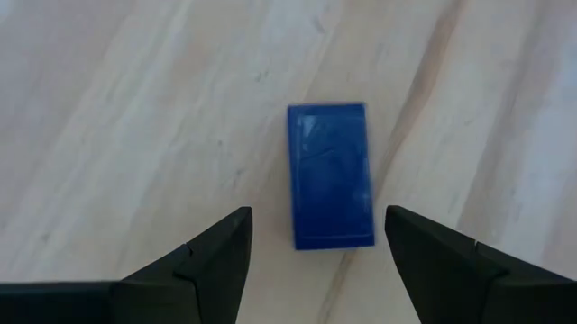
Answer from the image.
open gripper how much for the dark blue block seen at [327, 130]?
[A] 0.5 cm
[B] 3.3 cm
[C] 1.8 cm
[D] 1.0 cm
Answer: [B] 3.3 cm
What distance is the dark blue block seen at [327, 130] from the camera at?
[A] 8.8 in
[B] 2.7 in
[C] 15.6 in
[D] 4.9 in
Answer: [D] 4.9 in
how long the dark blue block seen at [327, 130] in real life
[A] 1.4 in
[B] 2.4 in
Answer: [B] 2.4 in
